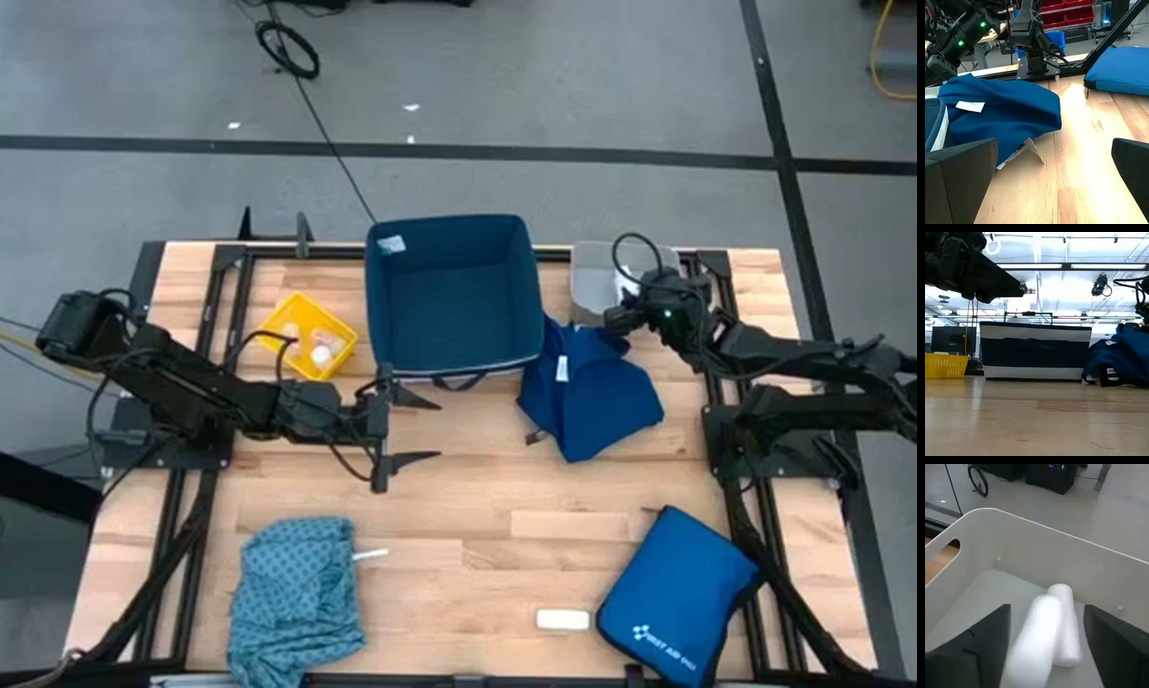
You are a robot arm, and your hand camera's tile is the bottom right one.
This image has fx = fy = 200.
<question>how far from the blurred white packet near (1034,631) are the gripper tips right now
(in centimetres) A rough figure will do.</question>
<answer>That's about 6 cm.</answer>
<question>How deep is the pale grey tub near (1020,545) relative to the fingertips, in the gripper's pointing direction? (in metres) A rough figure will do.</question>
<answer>0.12 m more.</answer>
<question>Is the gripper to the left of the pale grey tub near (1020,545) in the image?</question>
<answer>No</answer>
